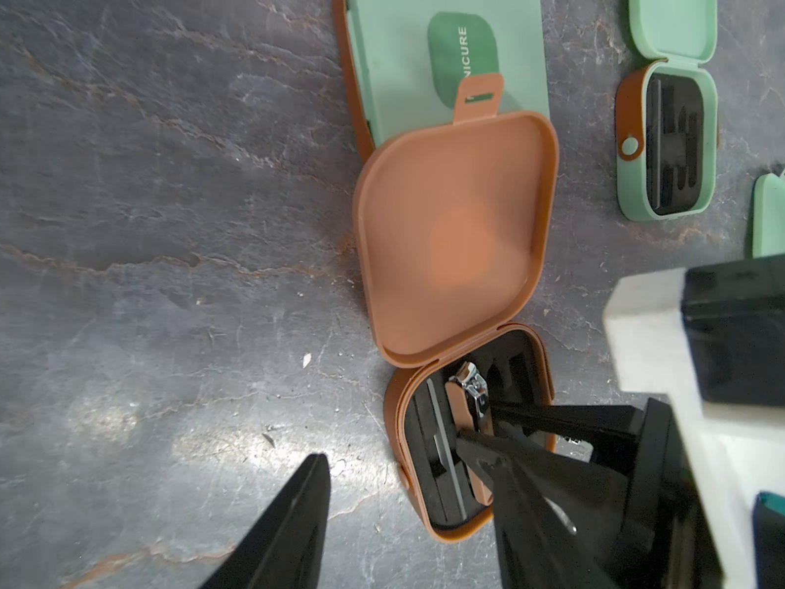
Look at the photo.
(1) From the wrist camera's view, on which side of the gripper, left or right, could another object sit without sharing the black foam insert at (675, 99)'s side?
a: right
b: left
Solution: b
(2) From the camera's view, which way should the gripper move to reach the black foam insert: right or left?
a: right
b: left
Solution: a
